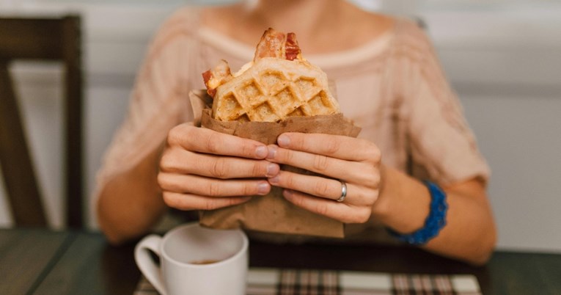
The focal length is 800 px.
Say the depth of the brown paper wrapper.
76 cm
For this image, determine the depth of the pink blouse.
108 cm
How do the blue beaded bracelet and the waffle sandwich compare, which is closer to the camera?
the waffle sandwich
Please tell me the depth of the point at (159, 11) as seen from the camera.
136 cm
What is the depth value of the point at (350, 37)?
109 cm
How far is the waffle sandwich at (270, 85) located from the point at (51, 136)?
87 cm
